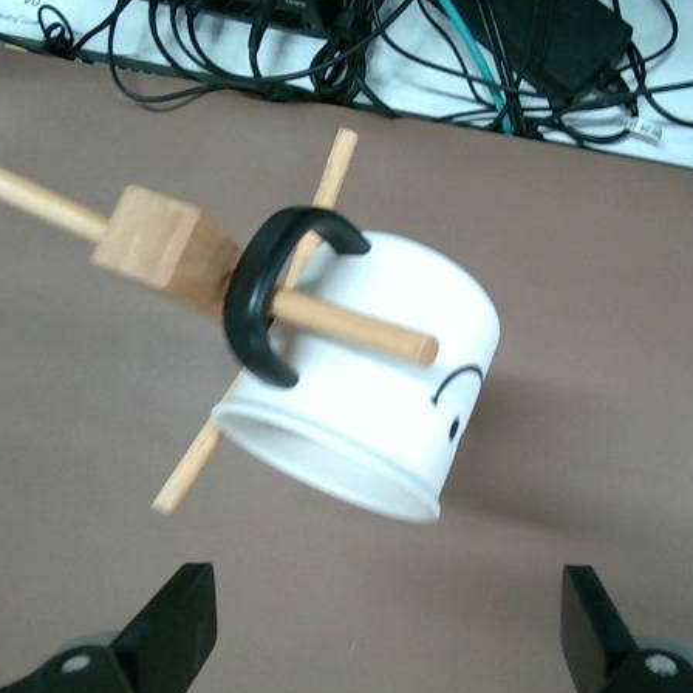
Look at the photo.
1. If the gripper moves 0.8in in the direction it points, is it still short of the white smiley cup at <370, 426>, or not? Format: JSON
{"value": true}
